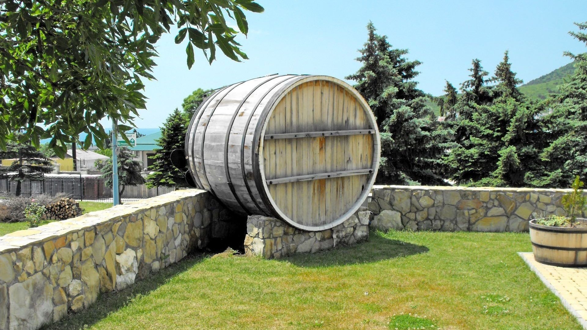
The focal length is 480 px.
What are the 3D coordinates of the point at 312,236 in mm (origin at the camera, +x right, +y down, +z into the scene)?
(286, 1096, 7277)

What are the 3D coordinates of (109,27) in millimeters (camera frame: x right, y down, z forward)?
(-1496, -1115, 3891)

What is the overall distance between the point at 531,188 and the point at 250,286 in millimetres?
6015

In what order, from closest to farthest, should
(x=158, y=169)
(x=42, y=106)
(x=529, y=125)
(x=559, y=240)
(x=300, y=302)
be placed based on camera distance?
1. (x=42, y=106)
2. (x=300, y=302)
3. (x=559, y=240)
4. (x=529, y=125)
5. (x=158, y=169)

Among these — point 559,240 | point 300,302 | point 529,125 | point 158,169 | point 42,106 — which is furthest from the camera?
point 158,169

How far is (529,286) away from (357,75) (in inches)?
428

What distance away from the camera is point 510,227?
8984mm

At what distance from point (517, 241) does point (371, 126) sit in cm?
327

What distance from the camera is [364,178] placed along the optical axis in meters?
7.88

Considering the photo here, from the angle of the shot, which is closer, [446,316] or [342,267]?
[446,316]

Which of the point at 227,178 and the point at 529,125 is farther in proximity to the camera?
the point at 529,125

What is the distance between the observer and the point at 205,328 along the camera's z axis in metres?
4.39

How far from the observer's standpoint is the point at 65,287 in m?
4.34

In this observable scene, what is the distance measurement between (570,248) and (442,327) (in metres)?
2.78

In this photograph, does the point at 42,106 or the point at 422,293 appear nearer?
the point at 42,106

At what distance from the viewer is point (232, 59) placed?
2.62m

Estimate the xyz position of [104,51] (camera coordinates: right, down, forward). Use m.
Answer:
(-1.34, -0.80, 3.39)

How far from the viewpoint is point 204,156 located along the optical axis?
7.08 meters

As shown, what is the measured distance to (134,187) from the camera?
22.9m

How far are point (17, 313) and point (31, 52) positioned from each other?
2288 millimetres

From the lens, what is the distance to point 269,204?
21.1 feet

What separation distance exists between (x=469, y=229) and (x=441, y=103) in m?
15.8

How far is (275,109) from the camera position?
658cm
